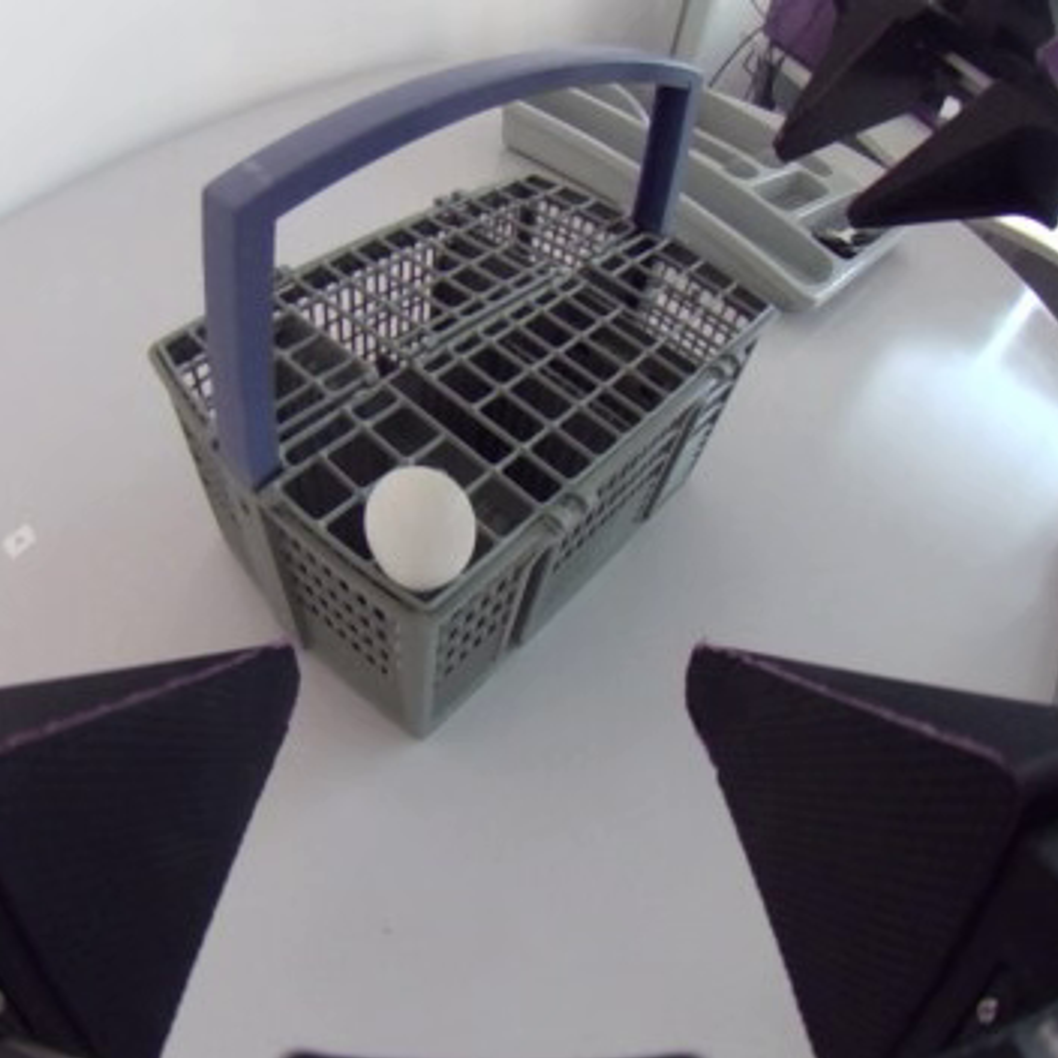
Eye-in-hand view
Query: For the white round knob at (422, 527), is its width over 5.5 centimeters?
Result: no
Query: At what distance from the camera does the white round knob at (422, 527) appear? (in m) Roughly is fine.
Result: I'd estimate 0.17 meters.
